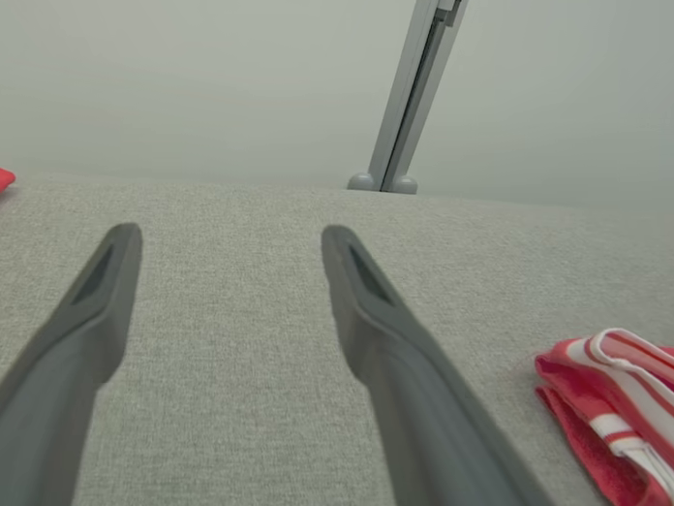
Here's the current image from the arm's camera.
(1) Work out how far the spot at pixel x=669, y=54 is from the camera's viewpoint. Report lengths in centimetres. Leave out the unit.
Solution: 73
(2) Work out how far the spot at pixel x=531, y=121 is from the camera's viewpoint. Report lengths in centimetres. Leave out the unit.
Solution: 76
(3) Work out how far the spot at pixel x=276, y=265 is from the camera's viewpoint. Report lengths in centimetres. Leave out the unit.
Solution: 32
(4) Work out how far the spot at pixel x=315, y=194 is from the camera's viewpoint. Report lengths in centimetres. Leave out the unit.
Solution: 43
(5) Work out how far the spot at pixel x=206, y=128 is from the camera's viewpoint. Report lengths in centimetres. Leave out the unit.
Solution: 65
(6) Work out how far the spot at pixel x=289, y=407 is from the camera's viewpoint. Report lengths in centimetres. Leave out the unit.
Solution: 23
